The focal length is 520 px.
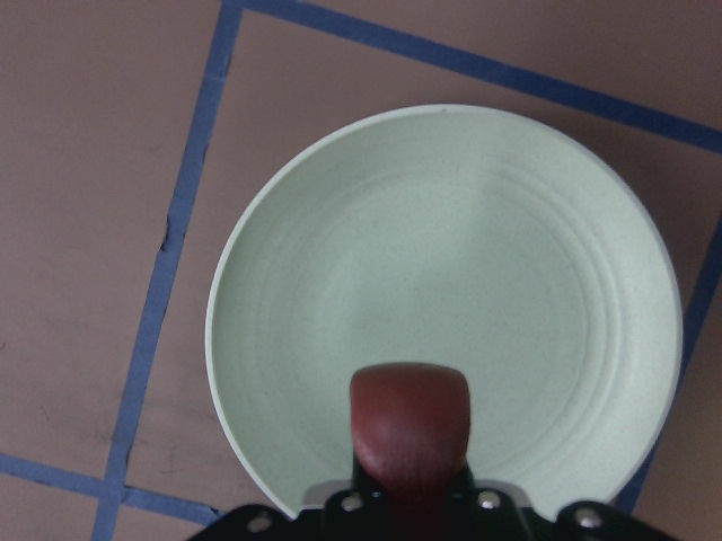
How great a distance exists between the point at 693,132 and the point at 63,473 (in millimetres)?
333

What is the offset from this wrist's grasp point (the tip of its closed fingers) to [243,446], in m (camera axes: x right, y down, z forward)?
(-0.064, 0.017, 0.063)

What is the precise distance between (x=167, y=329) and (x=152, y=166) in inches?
2.95

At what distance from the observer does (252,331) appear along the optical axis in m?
0.232

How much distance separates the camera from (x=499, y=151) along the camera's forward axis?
22.0 cm

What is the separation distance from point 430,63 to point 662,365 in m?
0.163

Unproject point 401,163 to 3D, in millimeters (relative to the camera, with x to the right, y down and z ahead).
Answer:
(15, -46, 225)

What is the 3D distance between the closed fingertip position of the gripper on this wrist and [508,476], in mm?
106

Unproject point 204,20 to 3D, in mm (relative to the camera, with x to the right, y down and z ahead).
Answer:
(-70, -109, 227)

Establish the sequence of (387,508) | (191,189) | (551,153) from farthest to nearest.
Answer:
(191,189) → (551,153) → (387,508)

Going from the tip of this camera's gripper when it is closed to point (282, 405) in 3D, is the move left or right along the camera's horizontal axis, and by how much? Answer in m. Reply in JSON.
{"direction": "left", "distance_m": 0.050}

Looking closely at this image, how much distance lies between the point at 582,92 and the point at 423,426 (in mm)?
174

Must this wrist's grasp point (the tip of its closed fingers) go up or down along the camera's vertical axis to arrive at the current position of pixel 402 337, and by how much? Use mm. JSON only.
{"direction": "up", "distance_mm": 27}

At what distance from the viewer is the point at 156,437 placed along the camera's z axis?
0.249m

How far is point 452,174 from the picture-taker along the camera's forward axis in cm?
22.9

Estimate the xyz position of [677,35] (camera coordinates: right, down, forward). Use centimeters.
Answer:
(13.6, -10.2, 22.7)

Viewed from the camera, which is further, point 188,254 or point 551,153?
point 188,254

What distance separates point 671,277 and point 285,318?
16.4cm

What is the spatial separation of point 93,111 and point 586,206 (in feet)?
0.722

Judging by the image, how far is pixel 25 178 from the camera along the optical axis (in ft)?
0.772

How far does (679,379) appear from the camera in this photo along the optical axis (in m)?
0.244

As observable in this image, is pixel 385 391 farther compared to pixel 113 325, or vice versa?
pixel 113 325

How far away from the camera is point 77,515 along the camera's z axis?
0.832 feet

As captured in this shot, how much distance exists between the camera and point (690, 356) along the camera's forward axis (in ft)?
0.798

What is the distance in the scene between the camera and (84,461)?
0.821 ft

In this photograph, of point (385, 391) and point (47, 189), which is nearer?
point (385, 391)

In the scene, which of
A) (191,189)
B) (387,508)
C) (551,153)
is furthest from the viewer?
(191,189)
